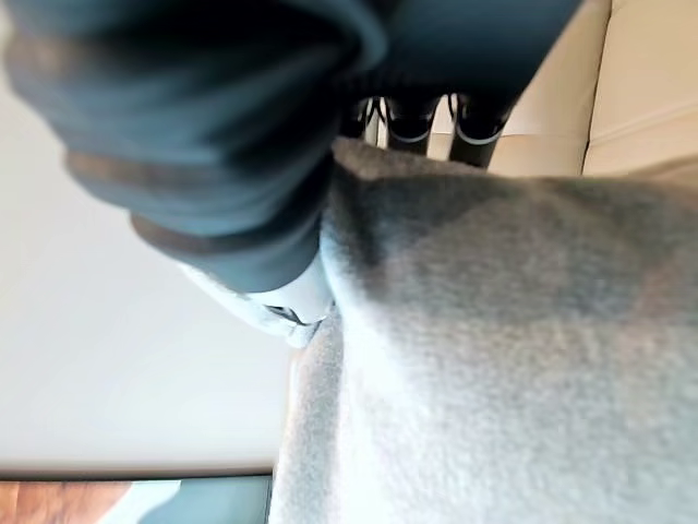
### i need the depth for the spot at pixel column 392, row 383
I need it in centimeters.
About 8.7 cm.

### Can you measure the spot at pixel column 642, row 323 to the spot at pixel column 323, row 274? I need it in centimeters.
About 8.0 cm.

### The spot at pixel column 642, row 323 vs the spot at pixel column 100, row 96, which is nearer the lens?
The spot at pixel column 100, row 96 is closest.

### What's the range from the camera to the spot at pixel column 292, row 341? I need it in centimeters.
Looks like 11.2 cm.

